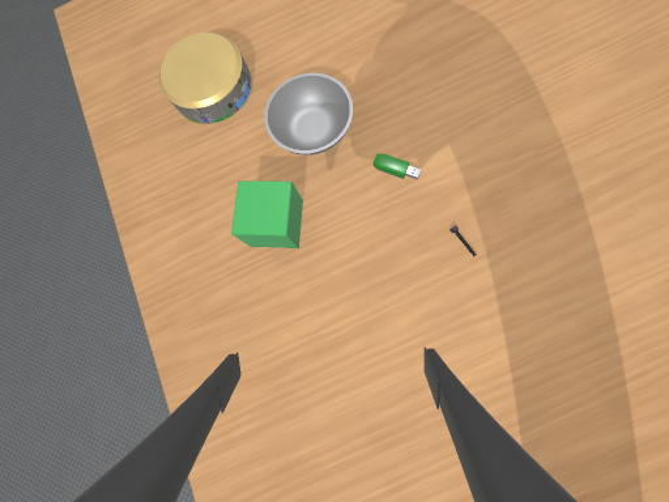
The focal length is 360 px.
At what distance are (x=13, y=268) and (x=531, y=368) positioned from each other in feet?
5.997

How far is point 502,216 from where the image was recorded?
31.3 cm

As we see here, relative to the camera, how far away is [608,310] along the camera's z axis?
0.286 meters

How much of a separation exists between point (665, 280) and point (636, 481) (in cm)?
15.3

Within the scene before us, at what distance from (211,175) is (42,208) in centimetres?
154.7

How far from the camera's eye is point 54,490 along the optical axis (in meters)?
1.215

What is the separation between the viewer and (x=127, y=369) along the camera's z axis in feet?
4.185

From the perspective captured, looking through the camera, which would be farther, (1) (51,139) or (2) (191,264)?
(1) (51,139)

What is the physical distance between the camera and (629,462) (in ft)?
0.862

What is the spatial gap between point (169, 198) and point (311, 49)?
213mm

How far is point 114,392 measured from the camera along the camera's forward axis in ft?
4.143

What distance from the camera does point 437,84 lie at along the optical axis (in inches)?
13.69

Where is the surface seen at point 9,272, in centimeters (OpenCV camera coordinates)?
(-128.9, 8.6, 141.9)

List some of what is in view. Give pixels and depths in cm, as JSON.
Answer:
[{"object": "can", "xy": [205, 77], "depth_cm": 34.0}, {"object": "bowl", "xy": [309, 114], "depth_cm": 35.3}, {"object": "cube", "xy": [268, 215], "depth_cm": 28.9}, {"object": "plug", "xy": [395, 166], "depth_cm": 32.3}, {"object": "bolt", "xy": [455, 230], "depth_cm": 30.9}]

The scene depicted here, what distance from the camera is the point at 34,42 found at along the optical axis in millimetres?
1669

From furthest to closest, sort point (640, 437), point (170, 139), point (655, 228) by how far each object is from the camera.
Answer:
1. point (170, 139)
2. point (655, 228)
3. point (640, 437)

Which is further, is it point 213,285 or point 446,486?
point 213,285

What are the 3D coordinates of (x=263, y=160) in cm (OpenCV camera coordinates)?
(-7.0, -9.0, 35.3)
